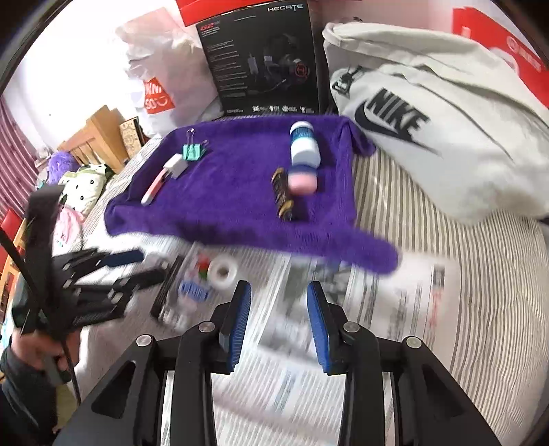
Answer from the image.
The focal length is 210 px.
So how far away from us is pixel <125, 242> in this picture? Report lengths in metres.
0.261m

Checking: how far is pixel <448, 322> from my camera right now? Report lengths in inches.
5.2in

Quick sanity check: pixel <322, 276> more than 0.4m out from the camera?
nope

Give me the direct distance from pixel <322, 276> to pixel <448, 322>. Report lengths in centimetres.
13.4cm

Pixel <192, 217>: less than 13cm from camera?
nope

